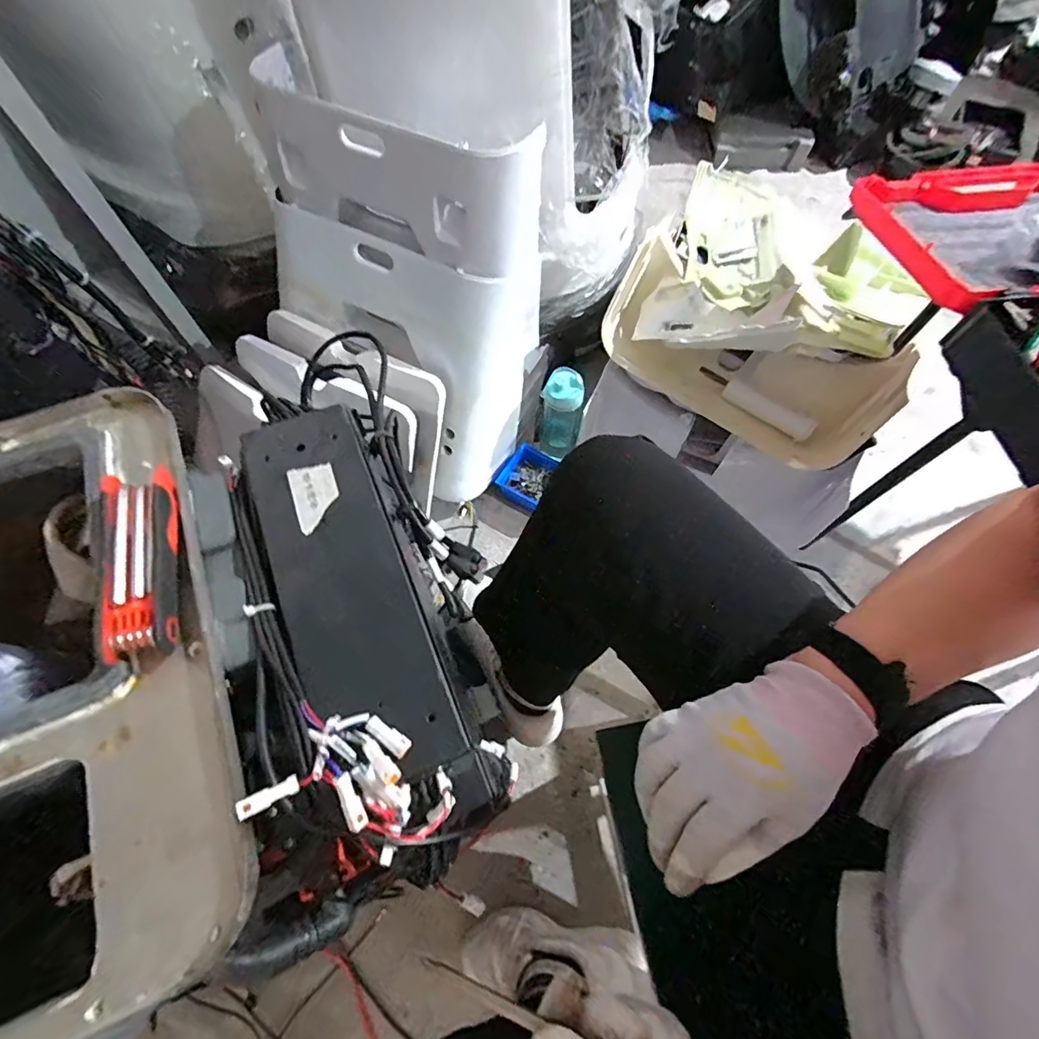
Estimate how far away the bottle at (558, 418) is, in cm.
93.2
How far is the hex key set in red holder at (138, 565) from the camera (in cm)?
30.5
